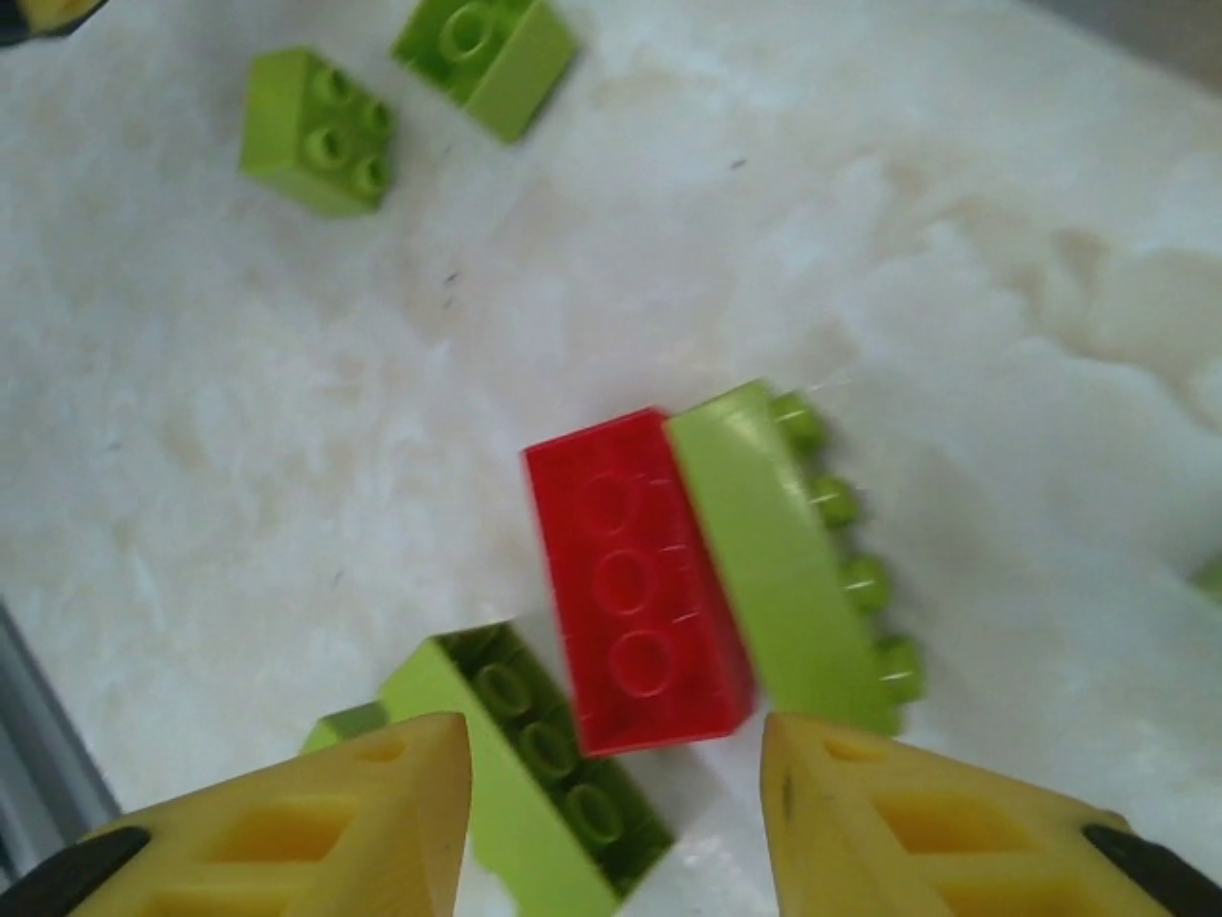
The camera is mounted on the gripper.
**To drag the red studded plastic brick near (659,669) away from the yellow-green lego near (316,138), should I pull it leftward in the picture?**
no

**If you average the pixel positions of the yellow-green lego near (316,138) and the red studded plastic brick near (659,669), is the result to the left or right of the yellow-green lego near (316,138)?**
right

